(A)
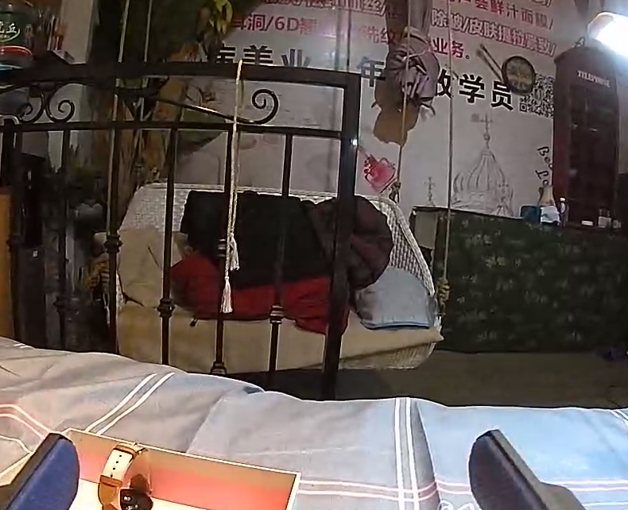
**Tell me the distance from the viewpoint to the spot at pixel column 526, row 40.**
2.81 m

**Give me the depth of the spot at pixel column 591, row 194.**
2.83 m

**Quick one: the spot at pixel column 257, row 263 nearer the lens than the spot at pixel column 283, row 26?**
Yes

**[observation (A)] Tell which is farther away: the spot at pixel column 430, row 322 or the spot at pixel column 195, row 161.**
The spot at pixel column 195, row 161

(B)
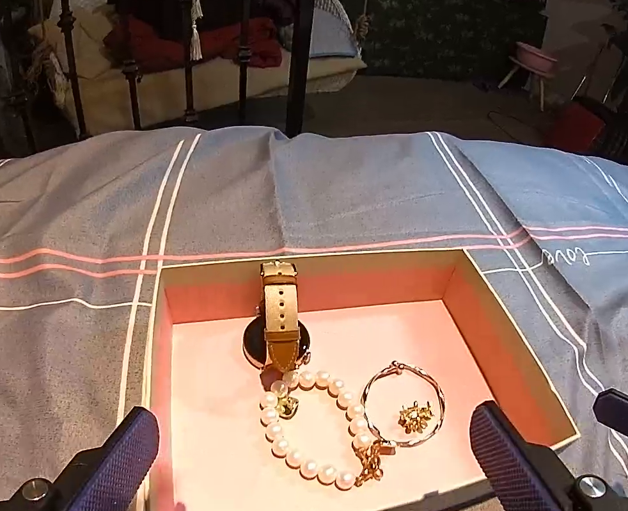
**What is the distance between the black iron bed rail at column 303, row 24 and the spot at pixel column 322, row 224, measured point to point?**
0.59 m

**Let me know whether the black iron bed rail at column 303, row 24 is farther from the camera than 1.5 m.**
No

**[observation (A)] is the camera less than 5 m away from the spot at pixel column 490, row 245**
Yes

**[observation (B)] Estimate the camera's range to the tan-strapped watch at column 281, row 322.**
0.19 m

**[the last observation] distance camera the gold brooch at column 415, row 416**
0.20 m

